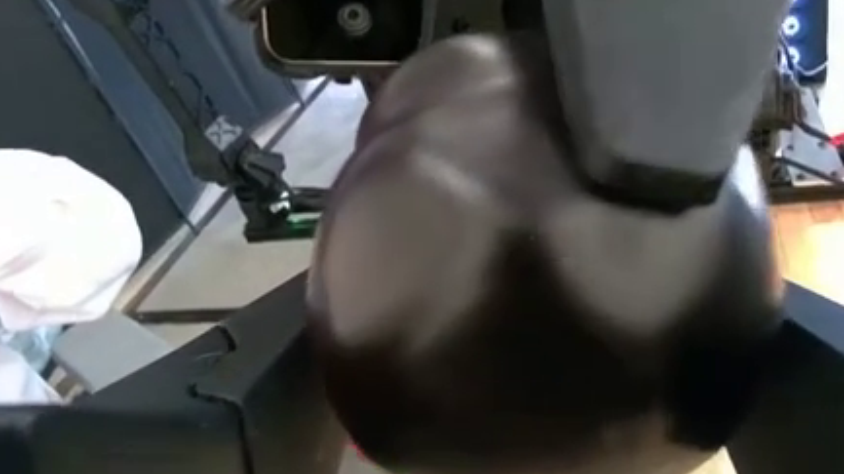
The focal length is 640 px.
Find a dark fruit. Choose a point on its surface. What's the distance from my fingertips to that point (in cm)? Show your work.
Where the fingertips would meet: pixel (539, 276), depth ≈ 10.9 cm
Dark fruit: pixel (544, 320), depth ≈ 6.3 cm
Ahead = object depth - fingertip depth = 6.3 - 10.9 = -4.6 cm
Right of the fingertips ≈ -0.4 cm
Down from the fingertips ≈ -0.3 cm
Distance = √(ahead² + right² + down²) = √((-4.6)² + (-0.4)² + (-0.3)²) = 4.6 cm
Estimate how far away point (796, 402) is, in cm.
7.6
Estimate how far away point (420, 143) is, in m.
0.069
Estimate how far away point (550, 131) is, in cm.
6.7
